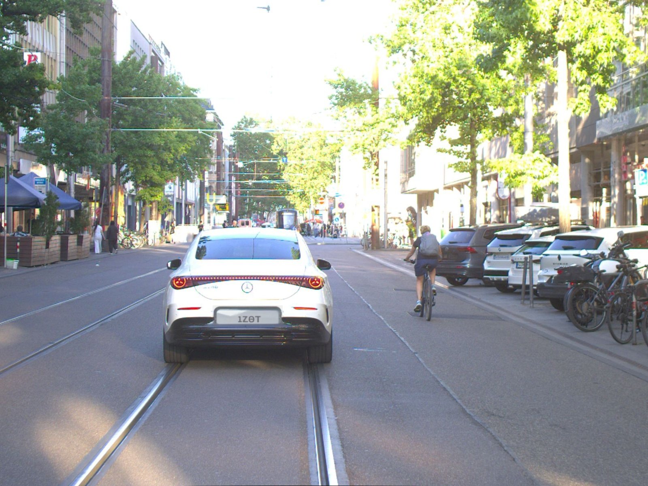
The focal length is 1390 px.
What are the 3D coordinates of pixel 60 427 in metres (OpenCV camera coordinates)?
(-1.97, 1.37, 10.32)

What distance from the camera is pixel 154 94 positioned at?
67158 millimetres

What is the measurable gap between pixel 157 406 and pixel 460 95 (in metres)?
32.1

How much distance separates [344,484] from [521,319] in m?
16.3

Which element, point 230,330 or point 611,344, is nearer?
point 230,330

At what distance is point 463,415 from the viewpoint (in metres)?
11.4

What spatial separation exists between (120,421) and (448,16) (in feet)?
106

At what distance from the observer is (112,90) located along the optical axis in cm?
5964

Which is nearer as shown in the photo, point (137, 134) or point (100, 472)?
point (100, 472)

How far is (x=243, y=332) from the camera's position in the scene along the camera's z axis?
13696 mm

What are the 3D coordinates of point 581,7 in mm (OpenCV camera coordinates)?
(5170, -4699, 27945)

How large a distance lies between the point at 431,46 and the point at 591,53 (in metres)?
13.5

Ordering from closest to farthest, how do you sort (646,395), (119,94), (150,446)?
(150,446), (646,395), (119,94)

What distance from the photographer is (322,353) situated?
14500 mm

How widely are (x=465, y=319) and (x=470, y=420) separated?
1223 cm

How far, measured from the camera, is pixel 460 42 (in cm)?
4300

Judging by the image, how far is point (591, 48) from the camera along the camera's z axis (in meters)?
27.4

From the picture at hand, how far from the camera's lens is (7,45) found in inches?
1740

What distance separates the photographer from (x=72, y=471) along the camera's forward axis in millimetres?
8582

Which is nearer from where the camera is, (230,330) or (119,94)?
(230,330)

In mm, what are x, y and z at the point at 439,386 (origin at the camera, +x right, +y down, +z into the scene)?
(1105, 1368, 13324)

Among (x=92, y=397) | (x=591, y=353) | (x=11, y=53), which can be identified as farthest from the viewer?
(x=11, y=53)

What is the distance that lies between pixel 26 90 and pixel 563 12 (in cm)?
2183
